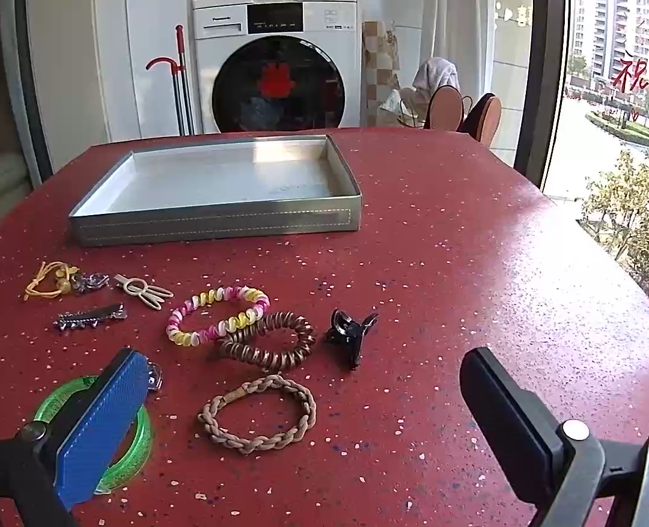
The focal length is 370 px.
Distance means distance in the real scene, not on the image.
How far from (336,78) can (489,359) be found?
4.383 feet

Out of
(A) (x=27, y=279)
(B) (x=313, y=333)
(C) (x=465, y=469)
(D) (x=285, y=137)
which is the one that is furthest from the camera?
(D) (x=285, y=137)

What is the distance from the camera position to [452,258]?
316 mm

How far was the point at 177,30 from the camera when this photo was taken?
0.897 m

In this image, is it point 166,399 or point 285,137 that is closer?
point 166,399

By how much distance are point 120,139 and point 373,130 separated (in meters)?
0.910

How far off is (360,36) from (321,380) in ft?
4.302

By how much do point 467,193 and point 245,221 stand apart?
0.894ft

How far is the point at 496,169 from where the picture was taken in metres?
0.503

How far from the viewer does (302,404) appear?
19.2 cm

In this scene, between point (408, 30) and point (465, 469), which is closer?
point (465, 469)

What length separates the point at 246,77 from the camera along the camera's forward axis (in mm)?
1186

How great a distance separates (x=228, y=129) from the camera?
129.9 centimetres

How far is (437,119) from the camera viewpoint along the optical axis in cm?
93.1

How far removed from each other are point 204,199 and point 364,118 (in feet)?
3.820

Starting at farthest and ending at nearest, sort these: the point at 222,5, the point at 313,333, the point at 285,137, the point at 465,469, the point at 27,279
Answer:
the point at 222,5
the point at 285,137
the point at 27,279
the point at 313,333
the point at 465,469

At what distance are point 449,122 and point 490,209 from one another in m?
0.646

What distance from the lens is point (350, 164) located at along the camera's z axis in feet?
1.638

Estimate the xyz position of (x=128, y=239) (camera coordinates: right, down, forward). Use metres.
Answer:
(-0.187, -0.022, 0.318)

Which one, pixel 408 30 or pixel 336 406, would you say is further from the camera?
pixel 408 30

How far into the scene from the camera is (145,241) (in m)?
0.323

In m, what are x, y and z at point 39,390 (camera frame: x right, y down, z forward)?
(-0.185, 0.087, 0.179)

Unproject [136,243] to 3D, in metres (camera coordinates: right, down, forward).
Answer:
(-0.182, -0.018, 0.325)
